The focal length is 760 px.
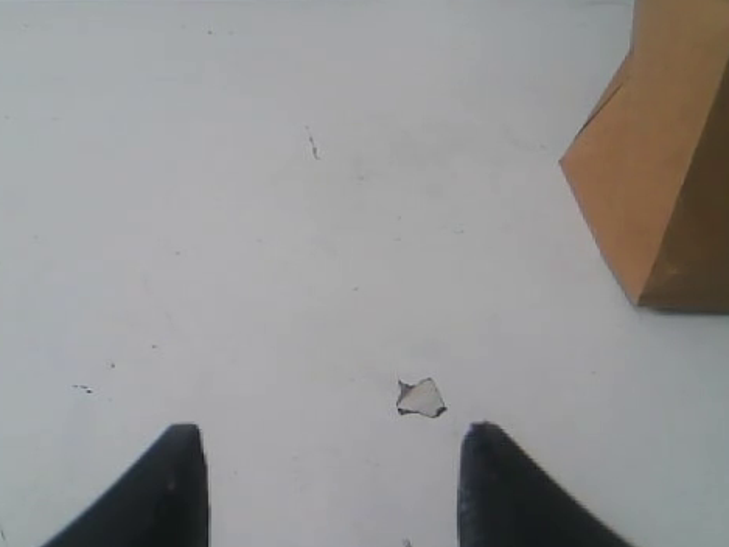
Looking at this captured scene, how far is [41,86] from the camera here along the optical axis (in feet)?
1.80

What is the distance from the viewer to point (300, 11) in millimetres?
680

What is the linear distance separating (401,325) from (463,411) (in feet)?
0.20

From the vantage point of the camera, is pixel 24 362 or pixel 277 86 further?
pixel 277 86

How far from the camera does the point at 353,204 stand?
463 millimetres

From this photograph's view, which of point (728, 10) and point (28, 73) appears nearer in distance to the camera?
point (728, 10)

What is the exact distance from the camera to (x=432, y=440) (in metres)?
0.33

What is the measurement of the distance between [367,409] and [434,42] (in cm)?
40.5

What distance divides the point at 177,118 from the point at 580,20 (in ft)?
1.24

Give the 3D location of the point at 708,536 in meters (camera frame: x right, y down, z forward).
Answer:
(0.129, 0.099, 0.299)

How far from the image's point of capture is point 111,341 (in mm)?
357

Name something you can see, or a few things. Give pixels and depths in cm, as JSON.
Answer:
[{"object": "bag", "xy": [722, 140], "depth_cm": 35.0}, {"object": "scrap", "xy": [420, 397], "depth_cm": 34.4}]

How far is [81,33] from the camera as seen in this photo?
2.022ft

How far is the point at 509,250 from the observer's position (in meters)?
0.44

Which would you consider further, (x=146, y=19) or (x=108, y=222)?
(x=146, y=19)

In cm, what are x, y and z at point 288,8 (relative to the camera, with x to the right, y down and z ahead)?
(-6.8, -23.7, 68.4)

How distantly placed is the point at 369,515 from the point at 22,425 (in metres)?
0.15

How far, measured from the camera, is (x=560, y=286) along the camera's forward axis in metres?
0.41
